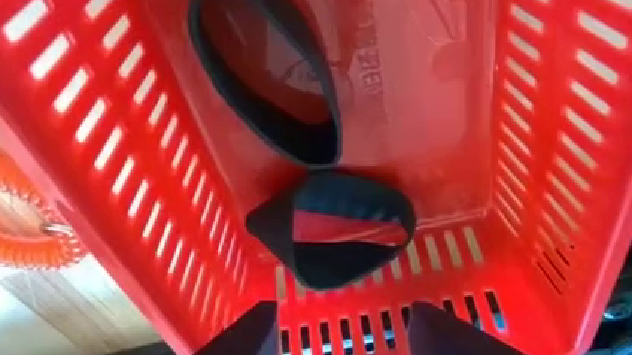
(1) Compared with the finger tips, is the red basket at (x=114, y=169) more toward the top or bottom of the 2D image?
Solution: top
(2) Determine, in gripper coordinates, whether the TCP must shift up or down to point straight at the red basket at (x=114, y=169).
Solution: up
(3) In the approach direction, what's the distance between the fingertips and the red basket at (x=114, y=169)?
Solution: approximately 0.007m
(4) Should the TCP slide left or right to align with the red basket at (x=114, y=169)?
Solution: left
